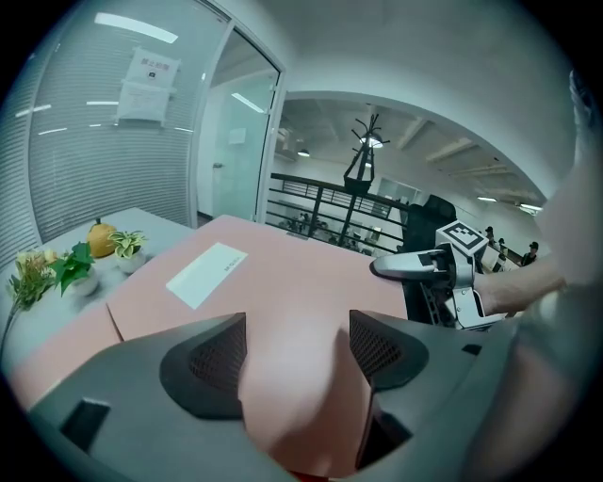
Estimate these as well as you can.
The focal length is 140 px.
> So which is further, the surface at 171,187 or the surface at 317,137?
1) the surface at 317,137
2) the surface at 171,187
1
> I'd like the distance from the camera to the surface at 198,195.
1) 455.7 cm
2) 224.5 cm
2
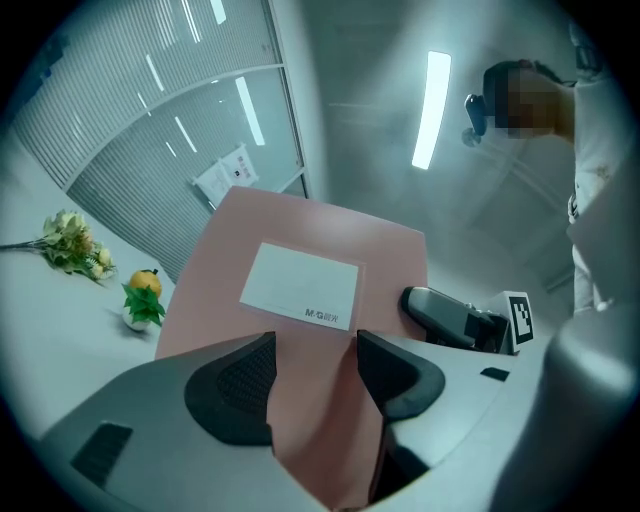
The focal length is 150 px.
> So which is further, the surface at 337,314 or the surface at 453,234?
1) the surface at 453,234
2) the surface at 337,314
1
> I'd like the distance from the camera to the surface at 402,263.
1) 7.2 cm
2) 13.0 cm
2
